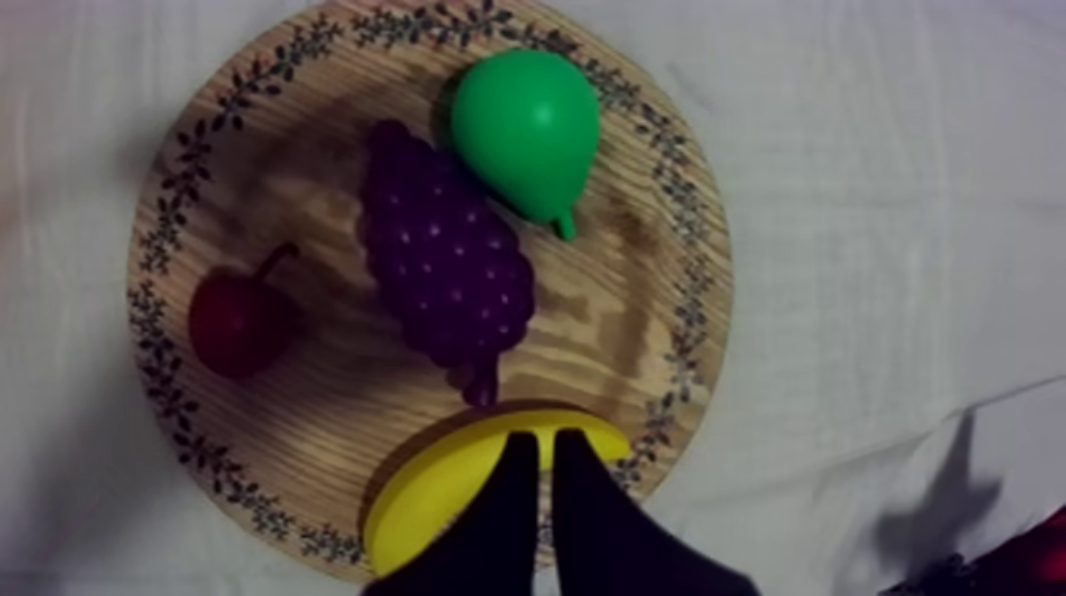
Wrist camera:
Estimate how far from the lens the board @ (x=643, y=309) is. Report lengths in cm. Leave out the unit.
33.1
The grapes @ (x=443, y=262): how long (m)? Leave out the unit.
0.111
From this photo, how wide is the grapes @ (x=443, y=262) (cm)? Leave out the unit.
6.5
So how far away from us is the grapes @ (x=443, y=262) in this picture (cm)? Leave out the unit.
25.9
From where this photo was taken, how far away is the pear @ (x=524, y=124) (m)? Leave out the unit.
0.246
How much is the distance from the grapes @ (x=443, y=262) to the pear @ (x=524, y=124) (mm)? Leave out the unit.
67
